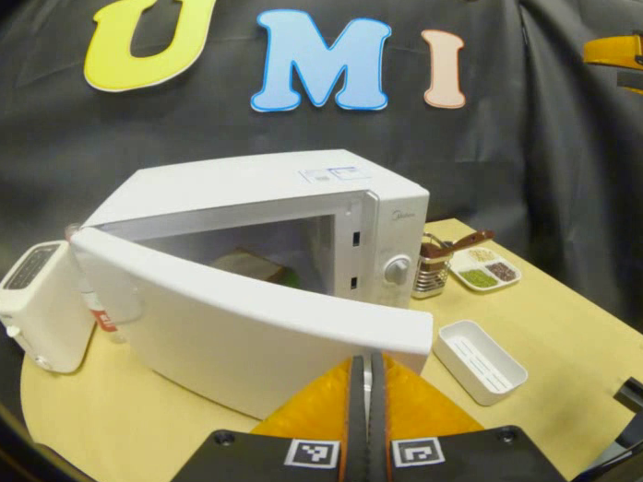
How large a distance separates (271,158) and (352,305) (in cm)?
43.3

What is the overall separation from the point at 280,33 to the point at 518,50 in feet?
2.847

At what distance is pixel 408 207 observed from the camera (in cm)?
36.7

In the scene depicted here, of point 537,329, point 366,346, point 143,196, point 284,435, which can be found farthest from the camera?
point 537,329

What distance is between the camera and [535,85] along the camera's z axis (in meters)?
0.708

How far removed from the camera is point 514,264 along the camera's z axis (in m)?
0.649

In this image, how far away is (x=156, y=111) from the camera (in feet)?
1.671

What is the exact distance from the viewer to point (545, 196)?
0.823 meters

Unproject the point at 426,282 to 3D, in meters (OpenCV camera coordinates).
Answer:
(0.203, 0.095, 0.545)

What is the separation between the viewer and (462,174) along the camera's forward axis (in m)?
0.878

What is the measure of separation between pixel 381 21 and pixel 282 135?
1.521ft

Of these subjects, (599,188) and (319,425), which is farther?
(599,188)

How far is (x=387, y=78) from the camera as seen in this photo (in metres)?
0.674

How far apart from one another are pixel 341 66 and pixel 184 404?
2.823 feet

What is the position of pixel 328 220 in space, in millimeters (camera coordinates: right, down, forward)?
(10, -31, 404)

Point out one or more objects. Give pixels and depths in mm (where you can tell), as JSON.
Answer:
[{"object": "counter", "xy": [568, 331], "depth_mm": 414}, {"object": "microwave door", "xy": [256, 323]}]

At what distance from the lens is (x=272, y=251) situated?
1.886ft

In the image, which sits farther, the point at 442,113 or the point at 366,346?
the point at 442,113
